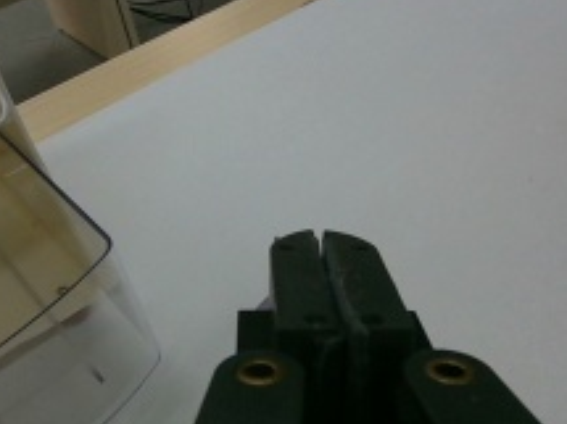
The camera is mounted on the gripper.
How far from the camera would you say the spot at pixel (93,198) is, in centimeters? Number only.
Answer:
31.2
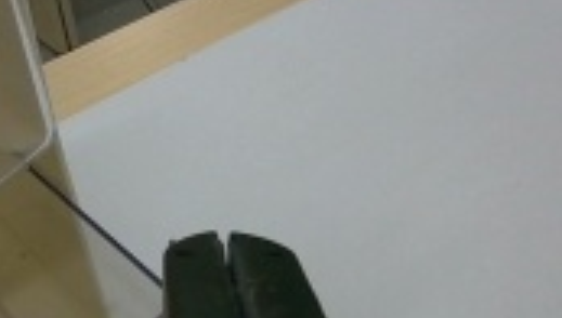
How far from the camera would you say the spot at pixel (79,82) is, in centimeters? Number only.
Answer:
43.9
